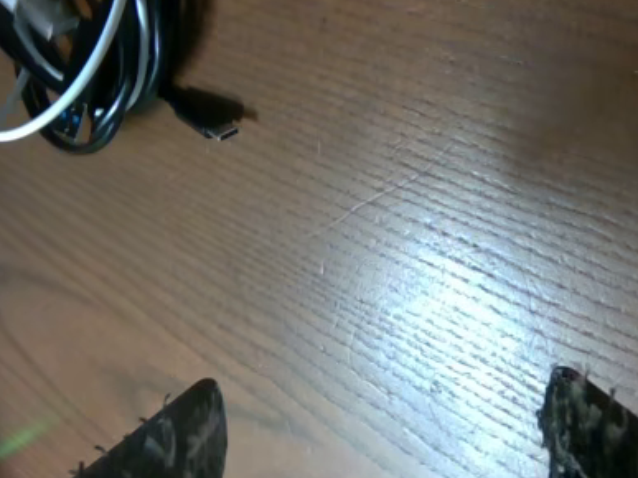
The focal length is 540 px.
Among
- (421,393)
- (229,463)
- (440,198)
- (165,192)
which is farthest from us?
(229,463)

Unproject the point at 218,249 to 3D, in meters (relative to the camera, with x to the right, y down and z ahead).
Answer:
(-0.037, 0.004, 0.206)

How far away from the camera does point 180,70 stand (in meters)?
0.193

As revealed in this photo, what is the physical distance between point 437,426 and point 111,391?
17.0cm

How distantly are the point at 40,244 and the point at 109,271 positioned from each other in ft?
0.157

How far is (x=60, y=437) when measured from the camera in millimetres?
309

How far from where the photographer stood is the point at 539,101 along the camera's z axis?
0.131 metres

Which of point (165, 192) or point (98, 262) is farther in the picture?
point (98, 262)

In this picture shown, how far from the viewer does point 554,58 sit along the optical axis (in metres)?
0.127

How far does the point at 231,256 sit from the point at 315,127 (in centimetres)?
6.2

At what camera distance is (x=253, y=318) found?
0.205 m

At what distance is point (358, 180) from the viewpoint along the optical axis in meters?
0.166

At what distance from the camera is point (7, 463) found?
0.354 meters

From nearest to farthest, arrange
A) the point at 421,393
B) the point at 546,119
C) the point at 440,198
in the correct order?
the point at 546,119
the point at 440,198
the point at 421,393

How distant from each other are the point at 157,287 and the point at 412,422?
0.390 ft

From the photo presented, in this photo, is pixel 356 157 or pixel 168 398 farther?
pixel 168 398

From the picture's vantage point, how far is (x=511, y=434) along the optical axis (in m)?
0.160

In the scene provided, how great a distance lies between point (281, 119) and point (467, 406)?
10.9 centimetres

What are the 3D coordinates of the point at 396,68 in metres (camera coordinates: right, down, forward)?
(0.022, -0.048, 0.150)

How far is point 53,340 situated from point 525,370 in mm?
237

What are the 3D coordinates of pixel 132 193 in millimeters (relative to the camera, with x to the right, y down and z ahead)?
(-74, -18, 223)

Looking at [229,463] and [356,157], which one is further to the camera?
[229,463]

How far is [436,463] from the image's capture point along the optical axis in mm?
178
